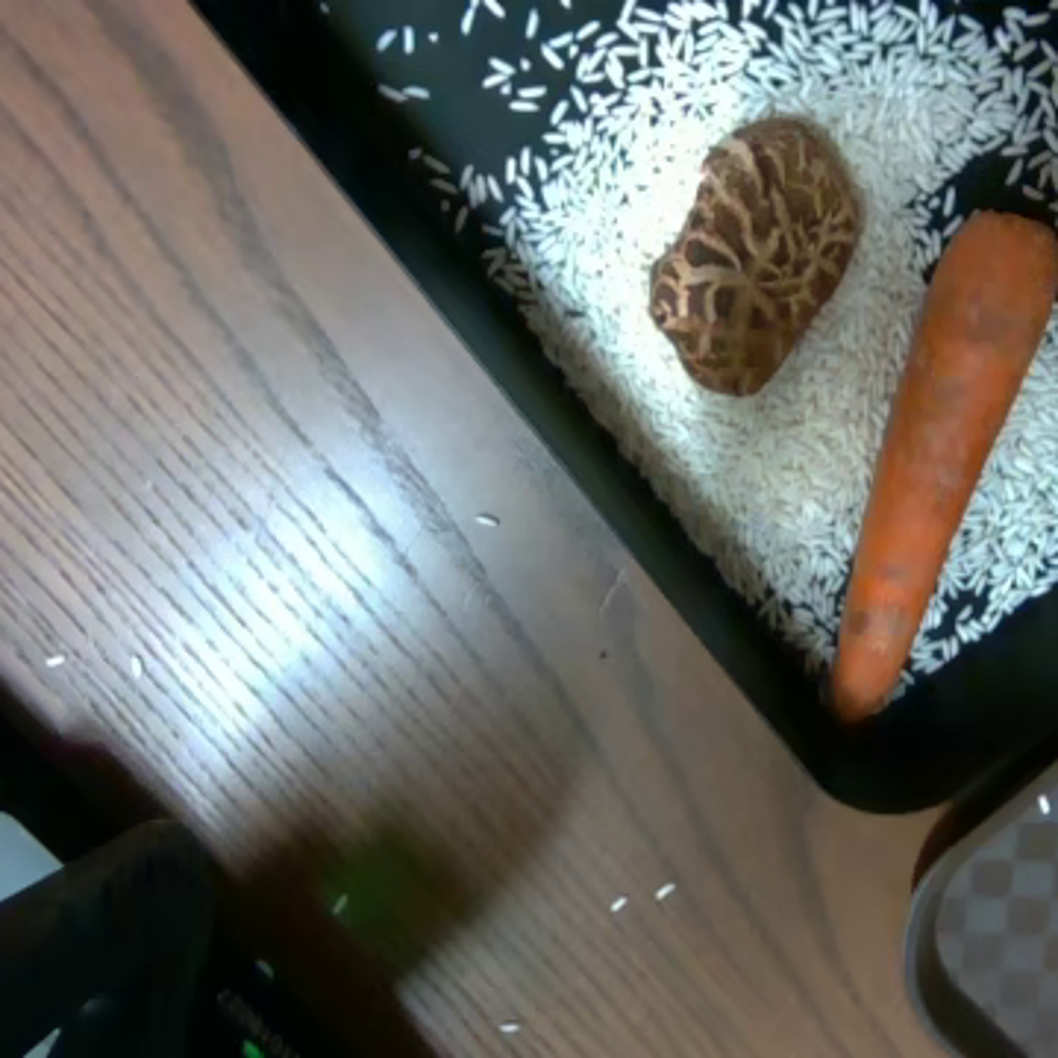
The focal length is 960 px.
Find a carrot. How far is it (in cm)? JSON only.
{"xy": [994, 280], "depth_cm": 22.1}
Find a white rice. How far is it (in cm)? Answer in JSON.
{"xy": [936, 89], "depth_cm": 23.7}
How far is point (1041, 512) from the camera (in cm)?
26.1
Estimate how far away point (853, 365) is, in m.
0.251
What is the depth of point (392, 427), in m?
0.254
